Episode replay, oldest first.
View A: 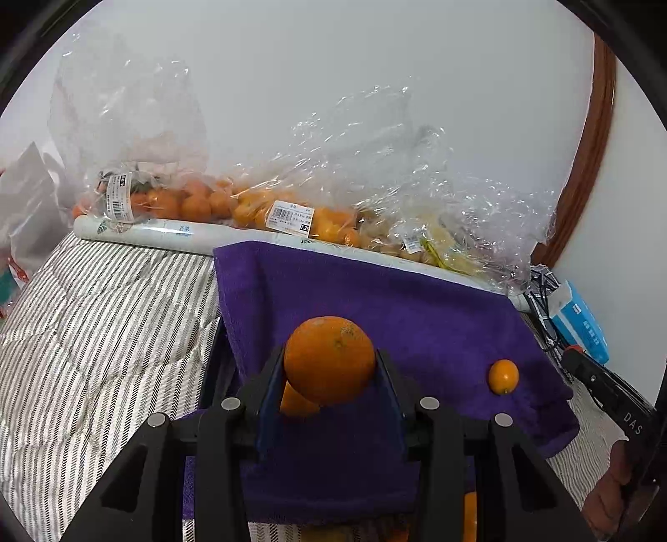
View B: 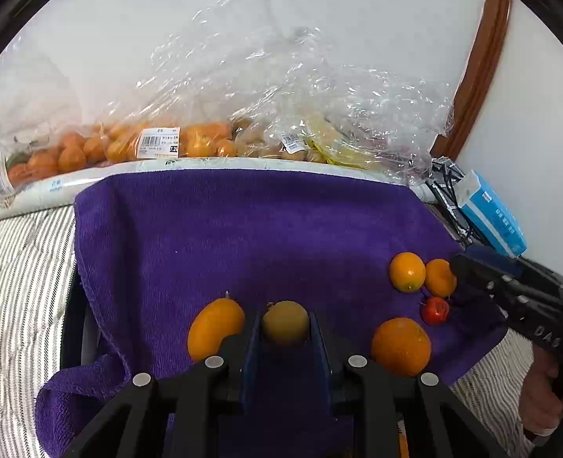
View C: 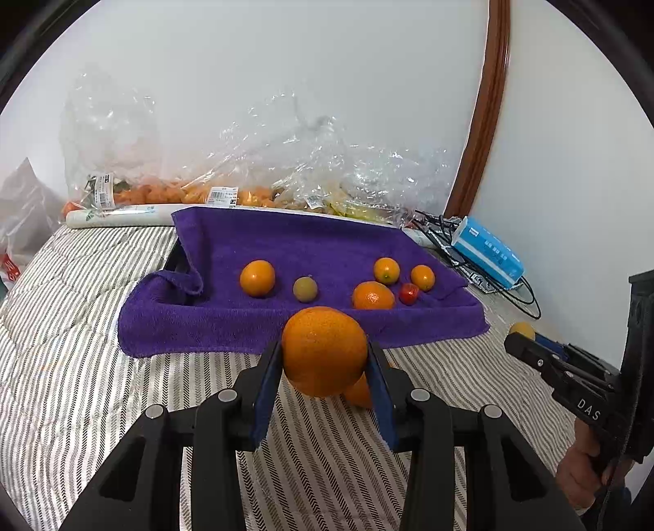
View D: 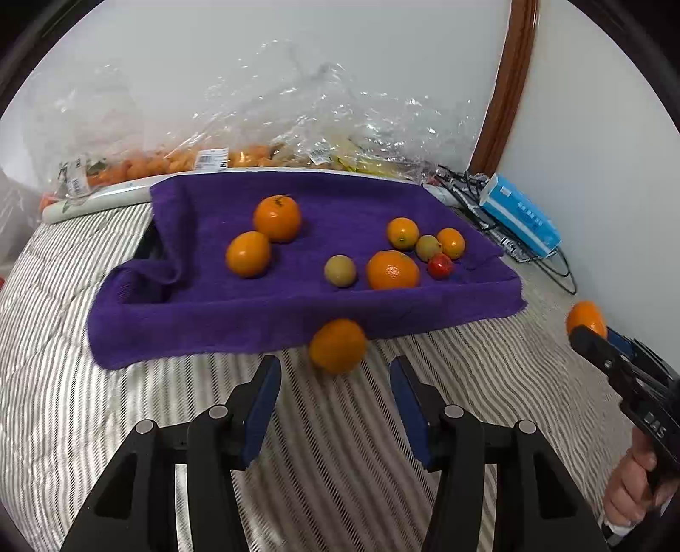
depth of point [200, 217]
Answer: about 236 mm
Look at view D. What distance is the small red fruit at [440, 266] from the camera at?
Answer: about 227 mm
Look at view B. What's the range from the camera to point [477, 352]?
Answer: about 142 mm
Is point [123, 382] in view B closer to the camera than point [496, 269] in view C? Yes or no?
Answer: yes
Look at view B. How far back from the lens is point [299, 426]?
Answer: about 97 mm
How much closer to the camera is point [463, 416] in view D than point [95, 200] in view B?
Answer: 69 mm
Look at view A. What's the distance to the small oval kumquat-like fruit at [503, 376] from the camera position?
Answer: about 187 mm
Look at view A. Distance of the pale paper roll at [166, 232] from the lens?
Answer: about 221 mm
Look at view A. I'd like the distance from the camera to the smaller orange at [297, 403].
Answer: about 135 mm
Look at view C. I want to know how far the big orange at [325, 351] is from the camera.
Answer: about 103 mm
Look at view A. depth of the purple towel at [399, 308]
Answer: about 254 mm
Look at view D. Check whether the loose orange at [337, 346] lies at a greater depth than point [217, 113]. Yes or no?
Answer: no
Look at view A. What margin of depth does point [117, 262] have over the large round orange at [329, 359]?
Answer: about 99 mm
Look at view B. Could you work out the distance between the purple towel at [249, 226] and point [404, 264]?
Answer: about 133 mm
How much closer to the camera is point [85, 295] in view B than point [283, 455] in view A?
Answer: 29 mm
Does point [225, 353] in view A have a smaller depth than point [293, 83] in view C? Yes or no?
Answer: yes
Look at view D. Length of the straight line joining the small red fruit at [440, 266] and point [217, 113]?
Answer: about 379 mm
